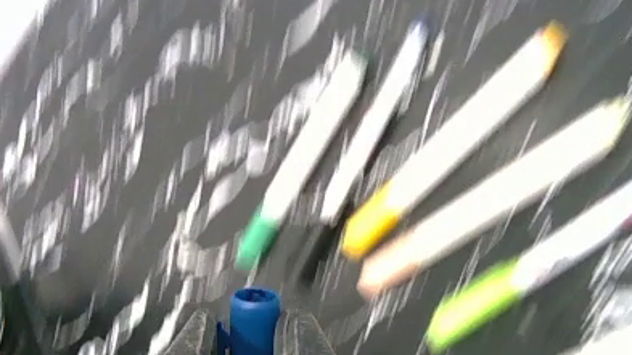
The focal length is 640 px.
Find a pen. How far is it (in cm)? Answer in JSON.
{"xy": [578, 146], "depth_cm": 24.2}
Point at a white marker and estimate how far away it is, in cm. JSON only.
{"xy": [335, 103], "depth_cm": 32.7}
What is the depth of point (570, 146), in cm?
24.4
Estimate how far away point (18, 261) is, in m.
0.516
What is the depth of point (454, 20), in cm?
30.0
